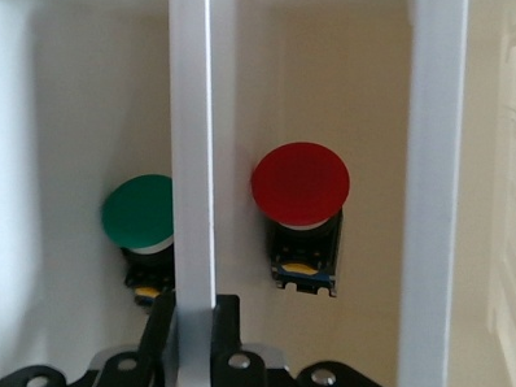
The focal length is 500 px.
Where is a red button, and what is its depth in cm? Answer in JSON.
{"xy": [300, 183], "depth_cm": 20.1}
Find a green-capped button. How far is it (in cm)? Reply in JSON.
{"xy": [136, 216], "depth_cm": 21.7}
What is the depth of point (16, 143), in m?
0.17
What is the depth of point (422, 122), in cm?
12.2
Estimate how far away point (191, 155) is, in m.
0.14
